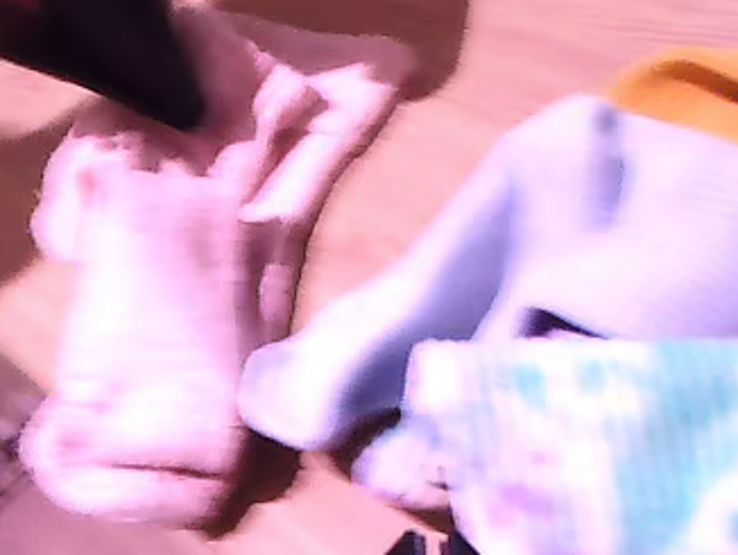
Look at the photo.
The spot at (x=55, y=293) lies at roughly 410 mm from the camera.
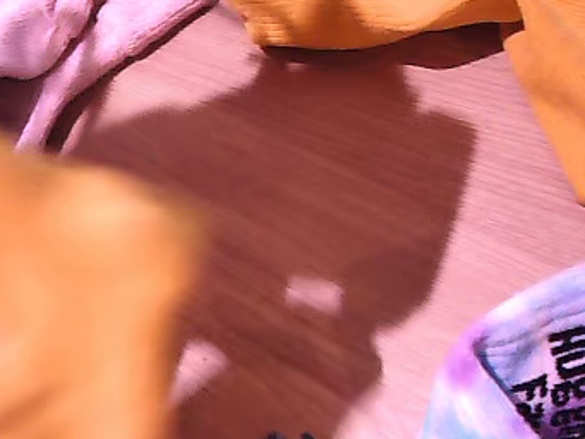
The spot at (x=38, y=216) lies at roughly 179 mm from the camera.
